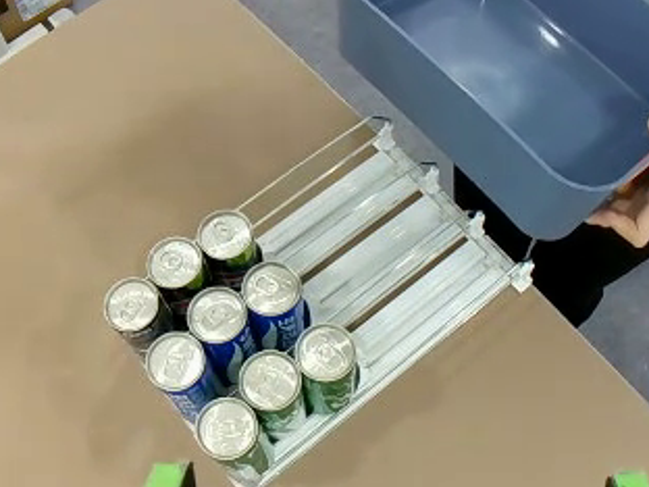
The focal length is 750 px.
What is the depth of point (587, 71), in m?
0.648
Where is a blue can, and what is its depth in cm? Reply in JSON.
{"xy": [271, 290], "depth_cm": 63.9}
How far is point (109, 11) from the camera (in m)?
0.943
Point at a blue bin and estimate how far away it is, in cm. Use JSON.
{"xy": [487, 28], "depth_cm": 67.0}
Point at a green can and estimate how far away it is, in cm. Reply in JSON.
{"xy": [327, 350], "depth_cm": 62.1}
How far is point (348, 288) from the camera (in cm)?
79.2
